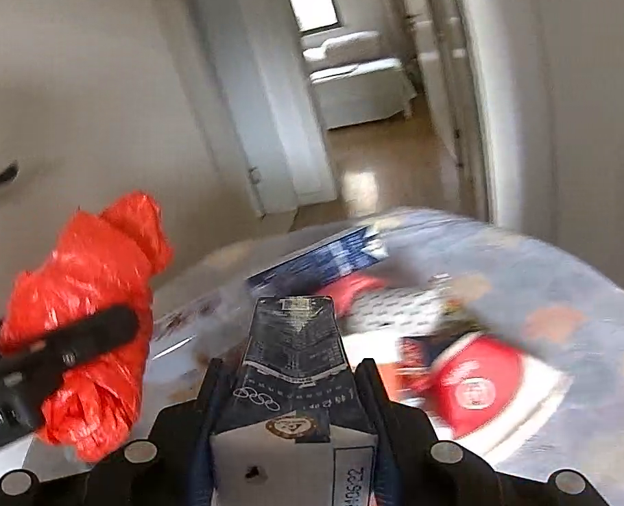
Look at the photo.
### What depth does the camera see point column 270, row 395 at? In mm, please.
Estimated at 100 millimeters.

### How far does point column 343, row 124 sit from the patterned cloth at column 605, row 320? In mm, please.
Looks like 3648 millimeters.

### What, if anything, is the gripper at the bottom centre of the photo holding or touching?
A dark and white printed box.

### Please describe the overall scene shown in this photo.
Black gripper parts are visible in the foreground, with a printed box between the central pair of fingers and a crinkled red plastic item at the left. Behind them is a surface with a mottled blue-grey and tan covering, on which several colourful packages are gathered. In the background, an open doorway leads to a room with a wooden floor, a bed and a window.

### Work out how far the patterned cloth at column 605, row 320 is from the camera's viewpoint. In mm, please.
Close to 280 millimeters.

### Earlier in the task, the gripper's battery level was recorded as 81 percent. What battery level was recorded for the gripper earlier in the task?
The recorded battery level was 81 percent.

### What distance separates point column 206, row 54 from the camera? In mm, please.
Depth: 2137 millimeters.

